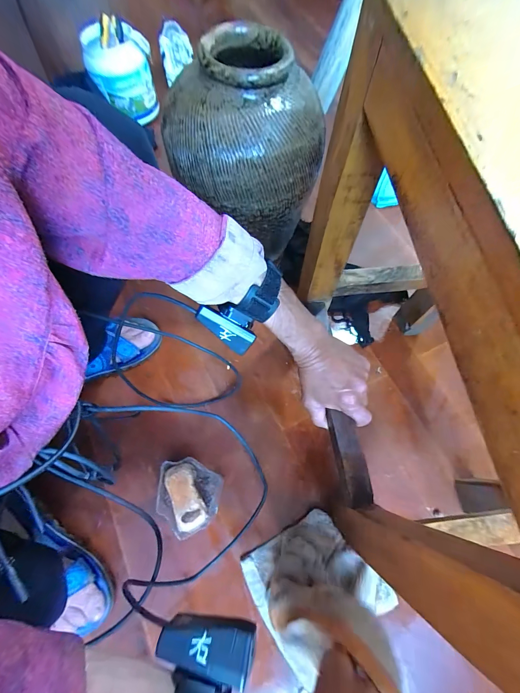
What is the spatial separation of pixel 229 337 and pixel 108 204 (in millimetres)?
168

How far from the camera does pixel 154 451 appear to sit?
488 mm

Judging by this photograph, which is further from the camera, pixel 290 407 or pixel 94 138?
pixel 290 407

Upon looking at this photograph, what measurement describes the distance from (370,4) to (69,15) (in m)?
0.897

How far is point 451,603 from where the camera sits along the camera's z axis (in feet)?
0.480

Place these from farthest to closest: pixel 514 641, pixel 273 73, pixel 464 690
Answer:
pixel 464 690
pixel 273 73
pixel 514 641

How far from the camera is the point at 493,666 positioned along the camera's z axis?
12.3 centimetres

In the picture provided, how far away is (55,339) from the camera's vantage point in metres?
0.211

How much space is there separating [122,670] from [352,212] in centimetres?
40.3

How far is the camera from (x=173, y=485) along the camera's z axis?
17.41 inches

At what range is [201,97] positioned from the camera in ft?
1.212

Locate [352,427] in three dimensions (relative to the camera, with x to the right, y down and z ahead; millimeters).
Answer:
(110, 96, 356)

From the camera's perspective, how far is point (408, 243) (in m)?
0.634

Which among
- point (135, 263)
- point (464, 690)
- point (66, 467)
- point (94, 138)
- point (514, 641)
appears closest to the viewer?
point (514, 641)

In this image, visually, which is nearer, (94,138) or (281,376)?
(94,138)

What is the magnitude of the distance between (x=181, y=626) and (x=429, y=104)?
1.189 feet

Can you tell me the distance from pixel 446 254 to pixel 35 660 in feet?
1.148

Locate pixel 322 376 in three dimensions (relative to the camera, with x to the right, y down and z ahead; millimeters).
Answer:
(73, 35, 350)

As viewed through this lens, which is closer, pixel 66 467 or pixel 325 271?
pixel 66 467

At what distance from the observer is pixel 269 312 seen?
0.307 m

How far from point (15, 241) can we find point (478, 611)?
0.940 feet

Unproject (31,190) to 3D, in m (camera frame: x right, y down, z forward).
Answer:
(-0.140, -0.096, 0.184)

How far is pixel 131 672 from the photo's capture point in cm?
21.4
